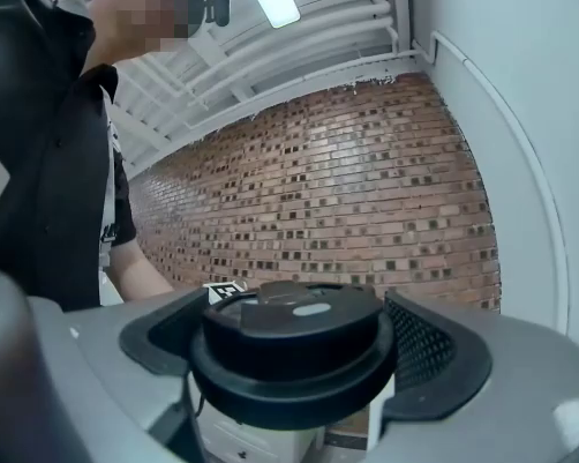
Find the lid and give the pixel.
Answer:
(293, 351)

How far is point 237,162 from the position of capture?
135.4cm

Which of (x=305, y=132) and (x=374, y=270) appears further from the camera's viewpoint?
(x=305, y=132)

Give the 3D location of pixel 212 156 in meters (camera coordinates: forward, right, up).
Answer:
(1.537, -0.764, 0.720)

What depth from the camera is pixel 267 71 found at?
4.377 feet

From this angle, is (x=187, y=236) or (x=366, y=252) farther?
(x=187, y=236)

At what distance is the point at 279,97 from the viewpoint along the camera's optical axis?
1271mm

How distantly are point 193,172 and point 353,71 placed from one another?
1800 millimetres

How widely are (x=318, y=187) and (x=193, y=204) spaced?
119.1 cm

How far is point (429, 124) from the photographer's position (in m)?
0.751

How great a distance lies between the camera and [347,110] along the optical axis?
39.49 inches

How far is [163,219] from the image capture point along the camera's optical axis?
1.721m

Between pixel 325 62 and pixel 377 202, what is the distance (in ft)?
4.956

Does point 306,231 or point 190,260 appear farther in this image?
point 190,260

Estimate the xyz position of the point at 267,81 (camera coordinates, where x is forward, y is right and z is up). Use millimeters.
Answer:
(1447, -256, 1582)

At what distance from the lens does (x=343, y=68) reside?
939mm

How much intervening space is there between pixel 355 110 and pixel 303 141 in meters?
0.432

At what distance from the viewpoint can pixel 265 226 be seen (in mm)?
1103
